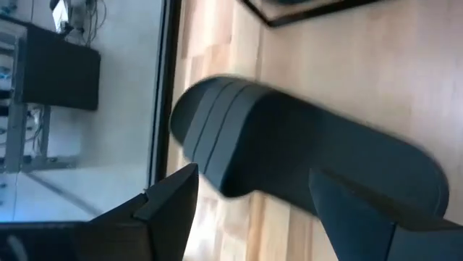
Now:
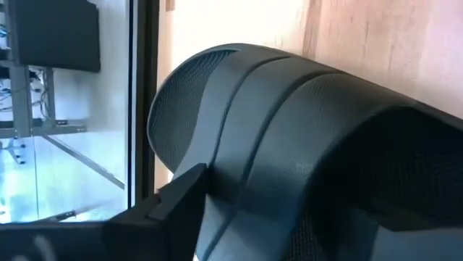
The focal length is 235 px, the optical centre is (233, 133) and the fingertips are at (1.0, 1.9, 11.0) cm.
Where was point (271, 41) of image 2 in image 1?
[238, 73]
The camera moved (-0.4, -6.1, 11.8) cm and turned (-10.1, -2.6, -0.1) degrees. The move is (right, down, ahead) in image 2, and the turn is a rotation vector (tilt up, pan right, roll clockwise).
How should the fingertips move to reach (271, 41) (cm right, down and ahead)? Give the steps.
Same point in image 1: (238, 73)
Lens distortion: small
Without the rotation = (238, 73) rotated by (10.1, 2.6, 0.1) degrees = (250, 26)
Parallax in x = 250 - 271 = -21 px
Pixels from centre = 250 - 233 = 17 px
Depth = (focal length · move right - pixels from centre · move ahead) / parallax = (235 · (-0.4) - 17 · 11.8) / (-21) = (-94 - 200.6) / (-21) = -294.6 / (-21) = 14.0 cm
Right of the camera = (x - centre x) · depth / focal length = (271 - 233) · 14.0 / 235 = 2.3 cm
Down from the camera = (y - centre y) · depth / focal length = (41 - 133) · 14.0 / 235 = -5.5 cm
Offset = (right, down, depth) - fingertips = (2.3, -5.5, 14.0) - (1.0, 1.9, 11.0) = (1.3, -7.4, 3.0) cm
Would closing now pinch that exact spot? no
